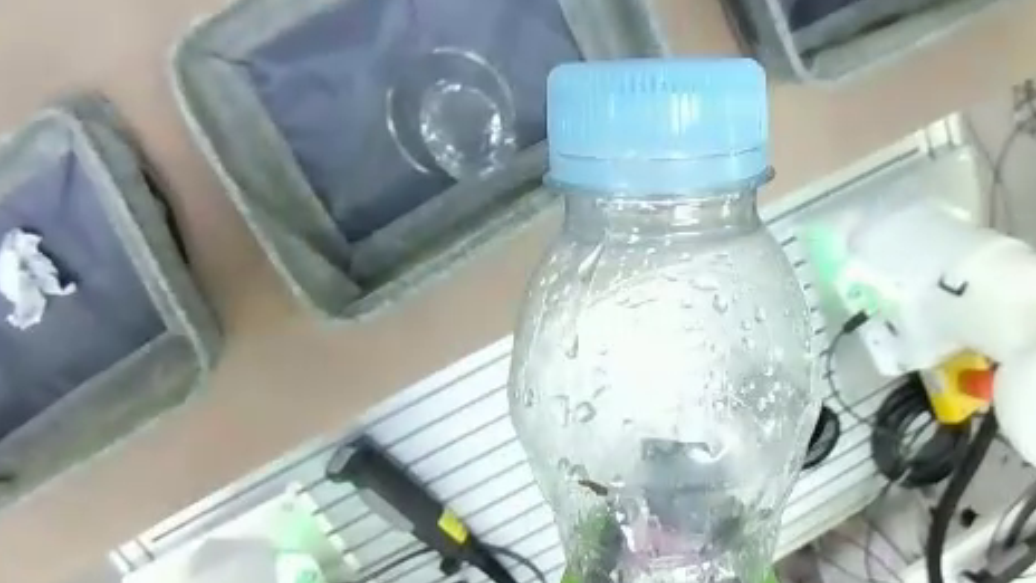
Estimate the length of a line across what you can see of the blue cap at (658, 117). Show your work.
Physical size ≈ 1.7 cm
Edge pixels: (658, 59), (658, 195)
Size in pixels = 195 - 59 = 136 px
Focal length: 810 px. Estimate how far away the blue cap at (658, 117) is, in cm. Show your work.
Distance from the camera = focal length · physical size / size in pixels = 810 · 1.7 / 136 = 10.1 cm
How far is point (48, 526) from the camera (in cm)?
56.2
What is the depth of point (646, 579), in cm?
10.5
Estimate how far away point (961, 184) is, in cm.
86.1
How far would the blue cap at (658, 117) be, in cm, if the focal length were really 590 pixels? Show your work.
Distance from the camera = focal length · physical size / size in pixels = 590 · 1.7 / 136 = 7.4 cm
